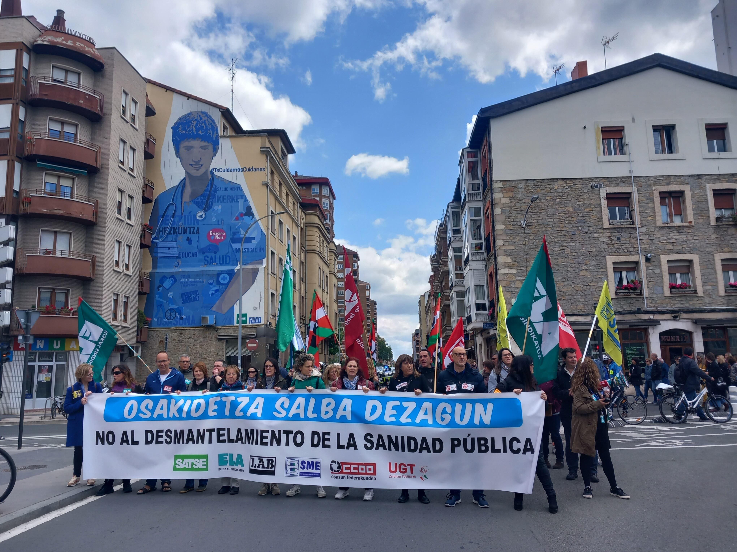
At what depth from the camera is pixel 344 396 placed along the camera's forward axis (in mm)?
7496

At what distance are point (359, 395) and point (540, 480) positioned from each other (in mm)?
2424

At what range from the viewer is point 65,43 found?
95.9ft

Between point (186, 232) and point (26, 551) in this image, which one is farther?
point (186, 232)

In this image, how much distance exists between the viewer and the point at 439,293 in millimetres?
29969

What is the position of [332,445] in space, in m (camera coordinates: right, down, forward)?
(-0.46, 2.18, 7.35)

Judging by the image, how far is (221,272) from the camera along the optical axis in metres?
35.4

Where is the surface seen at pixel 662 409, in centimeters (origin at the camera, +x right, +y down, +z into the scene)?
(751, 342, 1460)

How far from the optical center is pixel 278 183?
41.2 m

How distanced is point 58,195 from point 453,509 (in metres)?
28.3

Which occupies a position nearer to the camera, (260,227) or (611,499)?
(611,499)

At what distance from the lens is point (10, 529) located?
6.14 metres

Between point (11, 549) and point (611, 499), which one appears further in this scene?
point (611, 499)

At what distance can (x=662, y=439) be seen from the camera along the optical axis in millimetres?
11609

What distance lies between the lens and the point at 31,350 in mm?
27156

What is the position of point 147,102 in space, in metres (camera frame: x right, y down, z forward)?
(-14.15, -11.09, 36.50)

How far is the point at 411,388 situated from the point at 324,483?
1641mm

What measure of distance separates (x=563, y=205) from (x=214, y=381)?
82.9 feet

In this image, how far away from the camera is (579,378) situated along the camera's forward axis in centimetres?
713

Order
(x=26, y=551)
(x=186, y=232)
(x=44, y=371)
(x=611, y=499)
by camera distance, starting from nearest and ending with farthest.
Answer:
(x=26, y=551) → (x=611, y=499) → (x=44, y=371) → (x=186, y=232)

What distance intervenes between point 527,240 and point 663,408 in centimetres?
1419

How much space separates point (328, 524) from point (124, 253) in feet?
97.9

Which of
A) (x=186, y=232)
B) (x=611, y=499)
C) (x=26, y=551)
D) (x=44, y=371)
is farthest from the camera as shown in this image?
(x=186, y=232)
